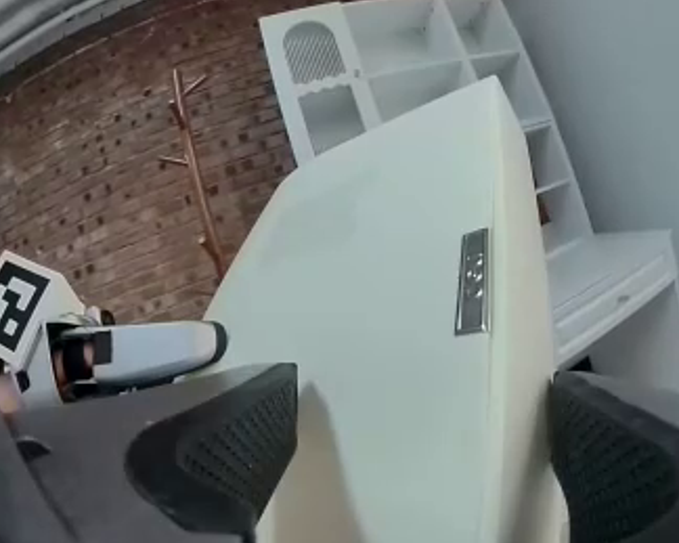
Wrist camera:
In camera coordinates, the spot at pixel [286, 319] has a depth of 13.9cm.
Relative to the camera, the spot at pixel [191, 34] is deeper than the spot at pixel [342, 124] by 27.6cm.
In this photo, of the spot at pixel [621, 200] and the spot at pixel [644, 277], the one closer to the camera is the spot at pixel [644, 277].
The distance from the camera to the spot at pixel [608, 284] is 67.1cm.
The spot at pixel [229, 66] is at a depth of 127.2cm.
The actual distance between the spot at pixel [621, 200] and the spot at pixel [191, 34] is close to 219.6cm.
